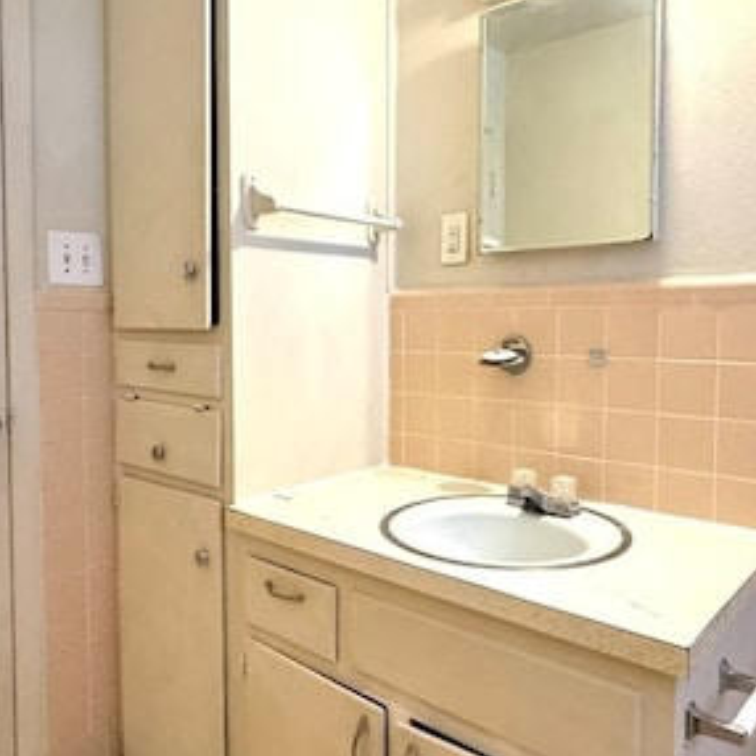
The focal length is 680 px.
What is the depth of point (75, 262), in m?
1.607
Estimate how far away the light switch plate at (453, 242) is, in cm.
159.1
